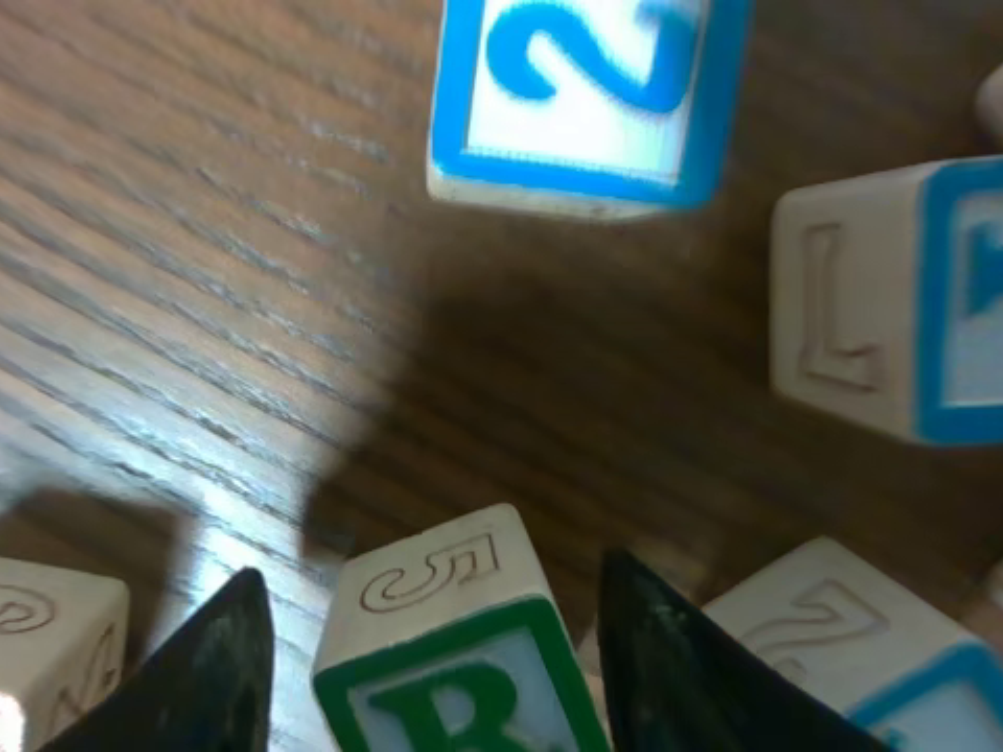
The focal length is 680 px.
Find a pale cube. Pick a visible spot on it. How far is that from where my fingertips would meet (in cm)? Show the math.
Where the fingertips would meet: pixel (414, 621), depth ≈ 9.5 cm
Pale cube: pixel (448, 671), depth ≈ 7.7 cm
Forward = object depth − fingertip depth = 7.7 − 9.5 = -1.8 cm
Right of the fingertips ≈ 0.4 cm
Down from the fingertips ≈ -0.1 cm
Total distance = √(forward² + right² + down²) = √((-1.8)² + 0.4² + (-0.1)²) = 1.8 cm
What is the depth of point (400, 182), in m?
0.099
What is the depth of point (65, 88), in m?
0.097
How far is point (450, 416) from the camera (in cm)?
10.4
